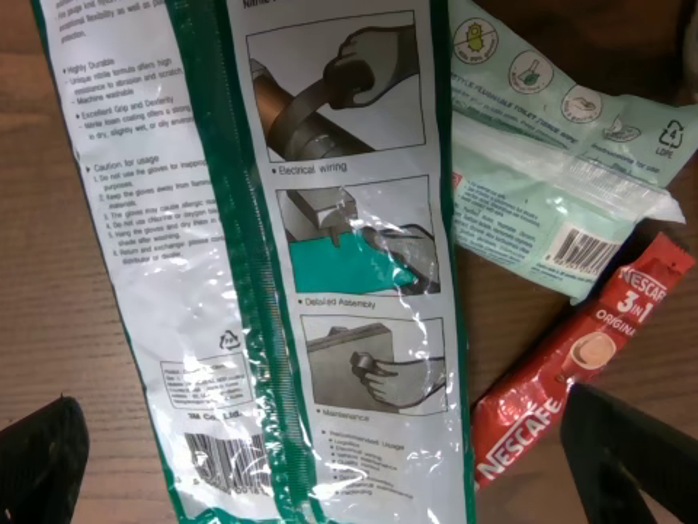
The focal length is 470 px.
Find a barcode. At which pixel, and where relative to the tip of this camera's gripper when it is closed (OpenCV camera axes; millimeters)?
(229, 465), offset (-44, 53, 105)

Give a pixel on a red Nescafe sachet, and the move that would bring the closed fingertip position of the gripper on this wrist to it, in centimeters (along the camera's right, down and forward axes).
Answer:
(580, 370), offset (10.2, 1.0, 10.4)

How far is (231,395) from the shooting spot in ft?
0.614

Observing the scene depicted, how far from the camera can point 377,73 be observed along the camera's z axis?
0.139 metres

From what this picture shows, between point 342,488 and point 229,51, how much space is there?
171mm

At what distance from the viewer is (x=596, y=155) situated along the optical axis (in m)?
0.157

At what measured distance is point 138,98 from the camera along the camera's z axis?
0.153 metres

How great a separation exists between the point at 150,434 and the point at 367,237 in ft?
0.461

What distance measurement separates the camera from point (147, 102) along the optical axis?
0.153 meters

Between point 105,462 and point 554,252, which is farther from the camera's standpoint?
point 105,462

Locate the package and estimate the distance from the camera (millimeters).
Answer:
(275, 249), 164 millimeters

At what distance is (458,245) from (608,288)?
6.2cm

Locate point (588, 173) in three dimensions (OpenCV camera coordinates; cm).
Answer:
(7.9, -2.9, 16.1)

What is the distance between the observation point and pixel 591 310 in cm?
19.0

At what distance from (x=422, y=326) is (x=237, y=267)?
6.9cm

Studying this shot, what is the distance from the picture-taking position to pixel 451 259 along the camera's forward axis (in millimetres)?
156

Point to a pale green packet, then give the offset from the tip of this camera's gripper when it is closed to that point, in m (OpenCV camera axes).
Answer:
[567,173], offset (0.080, -0.064, 0.067)

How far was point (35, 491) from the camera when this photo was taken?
7.7 cm

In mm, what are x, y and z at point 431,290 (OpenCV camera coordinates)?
(26, 9, 156)

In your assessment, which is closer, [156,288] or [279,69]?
[279,69]

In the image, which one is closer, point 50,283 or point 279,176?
point 279,176
